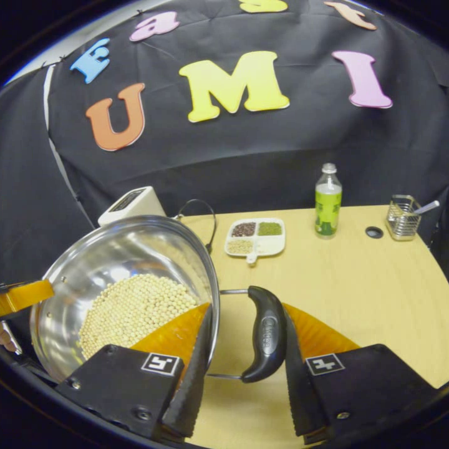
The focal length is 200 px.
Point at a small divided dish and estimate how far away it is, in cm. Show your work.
Pixel: (251, 245)
Edges: (226, 241), (284, 241)
Size in pixels = 284 - 226 = 58 px
True size ~ 16.0 cm
Distance from the camera = focal length * true size / size in pixels = 200 * 16.0 / 58 = 55.2 cm
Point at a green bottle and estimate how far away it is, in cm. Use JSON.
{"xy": [328, 186], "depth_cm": 42.3}
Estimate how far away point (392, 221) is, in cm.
44.1
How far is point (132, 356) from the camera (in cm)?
6.0
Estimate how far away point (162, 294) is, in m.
0.211
